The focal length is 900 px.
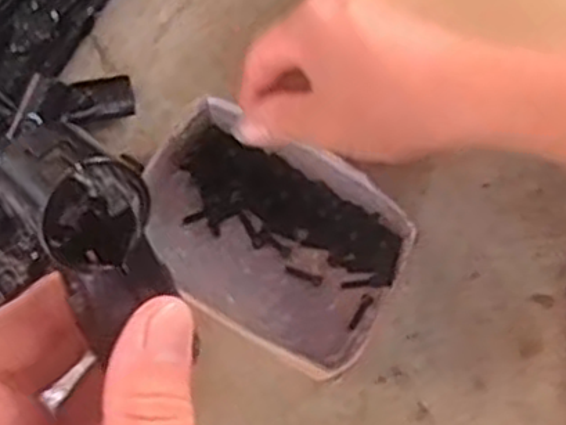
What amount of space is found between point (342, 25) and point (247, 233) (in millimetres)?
329

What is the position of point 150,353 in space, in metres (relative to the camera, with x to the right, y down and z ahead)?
(-0.036, 0.039, 0.246)

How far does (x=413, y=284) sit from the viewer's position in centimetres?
72.2

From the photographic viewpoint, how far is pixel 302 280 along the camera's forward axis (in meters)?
0.722

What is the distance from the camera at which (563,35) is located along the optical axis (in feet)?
2.031

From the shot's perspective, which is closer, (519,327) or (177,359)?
(177,359)

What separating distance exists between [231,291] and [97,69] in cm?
22.4

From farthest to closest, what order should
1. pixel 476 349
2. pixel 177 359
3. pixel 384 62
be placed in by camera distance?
1. pixel 476 349
2. pixel 384 62
3. pixel 177 359

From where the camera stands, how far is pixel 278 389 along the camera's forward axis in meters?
0.710

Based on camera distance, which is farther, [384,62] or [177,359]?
[384,62]

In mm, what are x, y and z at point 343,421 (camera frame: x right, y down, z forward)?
(48, 164, 699)

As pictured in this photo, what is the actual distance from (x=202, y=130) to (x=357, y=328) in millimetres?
200

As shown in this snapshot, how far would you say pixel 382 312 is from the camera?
71.9 cm

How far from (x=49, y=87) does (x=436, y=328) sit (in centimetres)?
36.0

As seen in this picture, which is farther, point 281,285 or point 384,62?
point 281,285

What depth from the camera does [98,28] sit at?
77.8cm

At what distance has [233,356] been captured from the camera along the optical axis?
0.700 m

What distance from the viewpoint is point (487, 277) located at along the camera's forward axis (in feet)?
2.382

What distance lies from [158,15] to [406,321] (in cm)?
33.9

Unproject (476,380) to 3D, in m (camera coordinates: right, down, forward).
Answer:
(0.154, 0.133, 0.708)

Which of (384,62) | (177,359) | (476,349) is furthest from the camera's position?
(476,349)

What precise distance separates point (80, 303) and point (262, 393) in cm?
44.9

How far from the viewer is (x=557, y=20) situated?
0.622 meters
